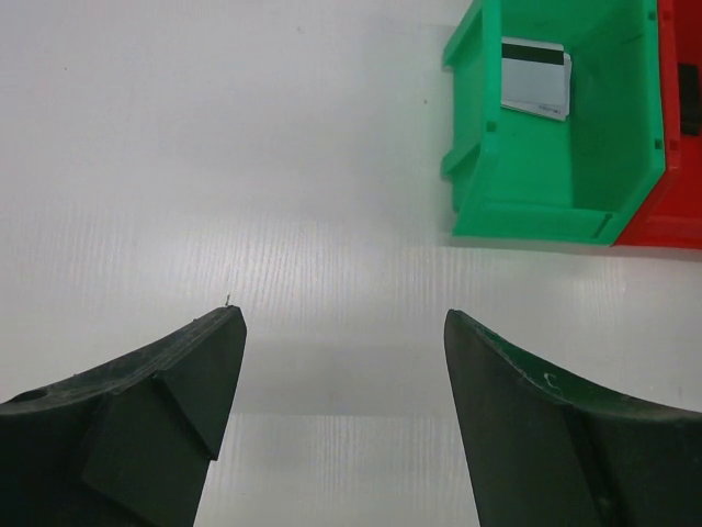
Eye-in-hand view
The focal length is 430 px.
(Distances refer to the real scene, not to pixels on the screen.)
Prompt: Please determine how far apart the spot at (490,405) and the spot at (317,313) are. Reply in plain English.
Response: In the real scene, the spot at (490,405) and the spot at (317,313) are separated by 21.4 centimeters, point to point.

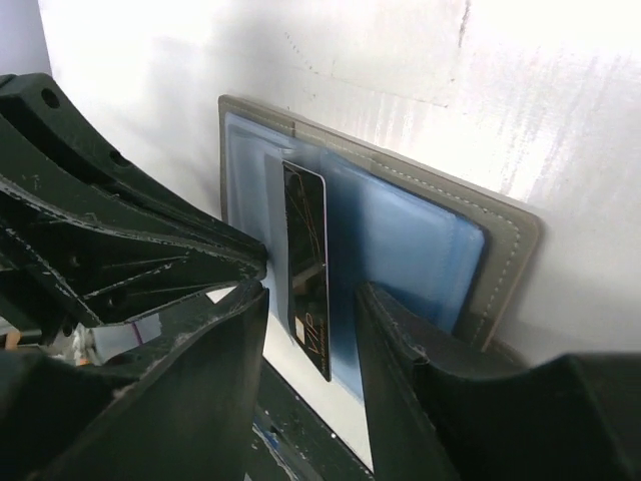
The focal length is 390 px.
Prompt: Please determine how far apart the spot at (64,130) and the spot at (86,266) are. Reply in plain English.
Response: In the real scene, the spot at (64,130) and the spot at (86,266) are separated by 5.7 centimeters, point to point.

